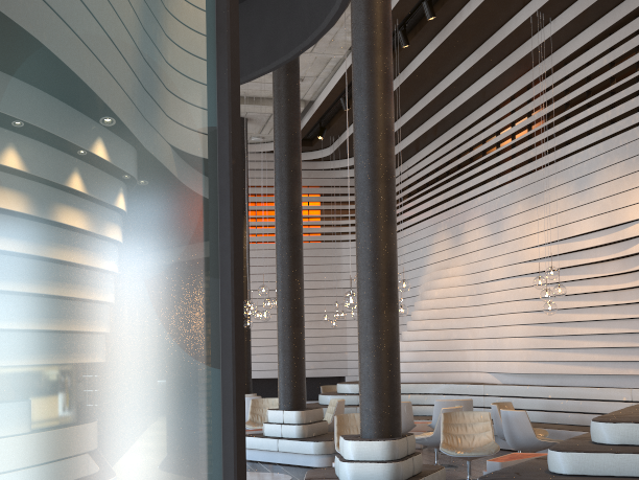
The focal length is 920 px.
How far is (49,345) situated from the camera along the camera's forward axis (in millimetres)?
1125

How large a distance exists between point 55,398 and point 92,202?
0.82 feet

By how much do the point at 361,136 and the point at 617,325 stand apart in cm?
509

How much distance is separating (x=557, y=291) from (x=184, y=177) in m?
10.3

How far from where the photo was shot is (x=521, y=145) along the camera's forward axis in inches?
523

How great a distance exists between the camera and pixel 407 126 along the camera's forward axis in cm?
1711

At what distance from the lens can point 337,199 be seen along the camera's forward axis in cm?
2104

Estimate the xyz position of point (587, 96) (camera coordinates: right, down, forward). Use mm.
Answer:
(3389, -1810, 11582)

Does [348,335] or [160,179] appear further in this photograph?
[348,335]

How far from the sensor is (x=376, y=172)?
822 cm

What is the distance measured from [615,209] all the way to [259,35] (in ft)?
27.3

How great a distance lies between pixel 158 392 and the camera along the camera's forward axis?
4.06 feet

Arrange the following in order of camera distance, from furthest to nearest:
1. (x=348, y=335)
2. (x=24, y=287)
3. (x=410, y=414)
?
1. (x=348, y=335)
2. (x=410, y=414)
3. (x=24, y=287)

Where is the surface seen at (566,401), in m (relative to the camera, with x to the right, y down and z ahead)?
(3.43, 2.23, 12.47)

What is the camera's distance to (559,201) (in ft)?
39.6

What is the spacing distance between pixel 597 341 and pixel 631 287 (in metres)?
1.32

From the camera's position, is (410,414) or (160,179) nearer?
(160,179)

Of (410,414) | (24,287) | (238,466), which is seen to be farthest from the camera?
(410,414)

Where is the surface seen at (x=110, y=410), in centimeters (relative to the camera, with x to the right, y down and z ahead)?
(-26, 22, 118)

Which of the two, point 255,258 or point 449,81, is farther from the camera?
point 255,258

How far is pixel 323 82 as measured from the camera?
16257 millimetres

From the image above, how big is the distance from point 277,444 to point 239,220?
11.0 meters

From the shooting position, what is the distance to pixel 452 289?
15555 millimetres
